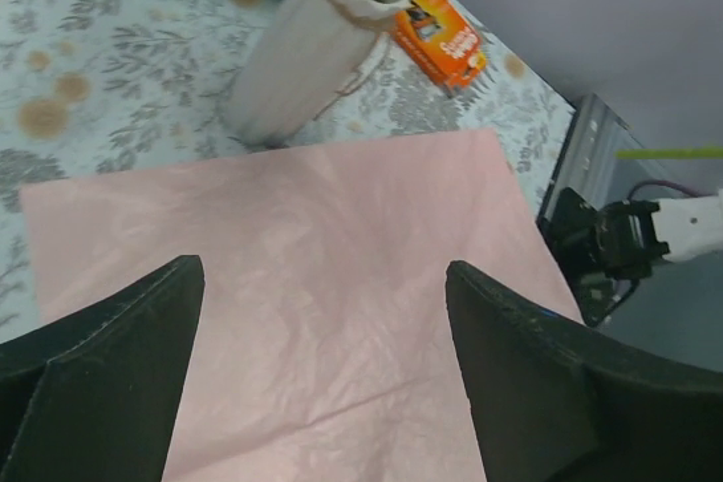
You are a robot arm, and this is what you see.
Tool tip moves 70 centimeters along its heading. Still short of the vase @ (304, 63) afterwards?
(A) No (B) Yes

A

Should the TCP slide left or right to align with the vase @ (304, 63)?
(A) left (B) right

A

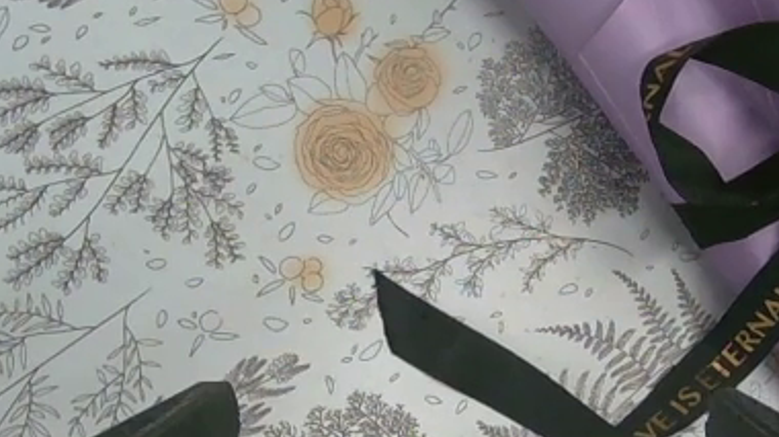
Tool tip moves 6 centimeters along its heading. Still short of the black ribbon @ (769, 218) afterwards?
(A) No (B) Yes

B

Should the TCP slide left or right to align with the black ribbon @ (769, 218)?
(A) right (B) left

A

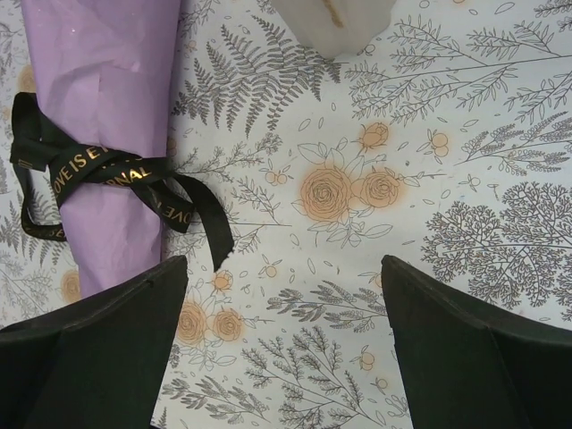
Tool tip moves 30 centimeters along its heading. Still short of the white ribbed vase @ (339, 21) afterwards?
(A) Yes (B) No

B

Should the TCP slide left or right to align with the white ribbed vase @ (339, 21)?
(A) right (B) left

A

